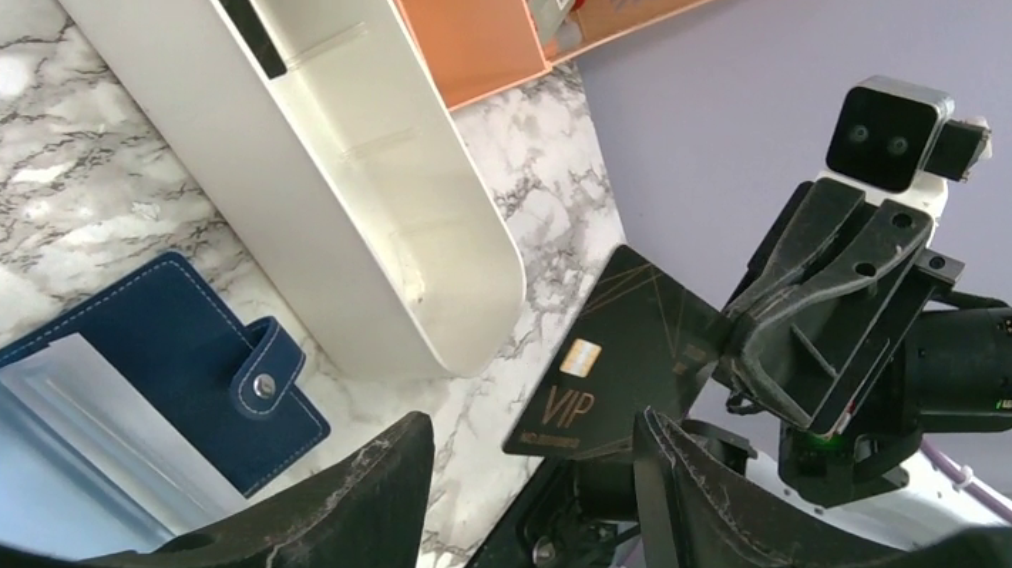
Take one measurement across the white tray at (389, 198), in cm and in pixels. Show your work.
True size: about 12.2 cm
Edge pixels: (226, 218), (424, 68)
Size in pixels = sqrt((424 - 226)^2 + (218 - 68)^2) = 248 px
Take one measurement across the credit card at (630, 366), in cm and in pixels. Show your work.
True size: about 5.3 cm
Edge pixels: (578, 458), (678, 283)
Size in pixels = sqrt((678 - 578)^2 + (458 - 283)^2) = 202 px
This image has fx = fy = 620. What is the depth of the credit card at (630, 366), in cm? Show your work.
Depth = focal length * true size / size in pixels = 620 * 5.3 / 202 = 16.3 cm
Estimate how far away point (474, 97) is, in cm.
40.0
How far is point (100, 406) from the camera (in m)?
0.224
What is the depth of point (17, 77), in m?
0.231
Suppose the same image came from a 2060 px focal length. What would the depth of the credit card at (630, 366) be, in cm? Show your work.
Depth = focal length * true size / size in pixels = 2060 * 5.3 / 202 = 54.0 cm
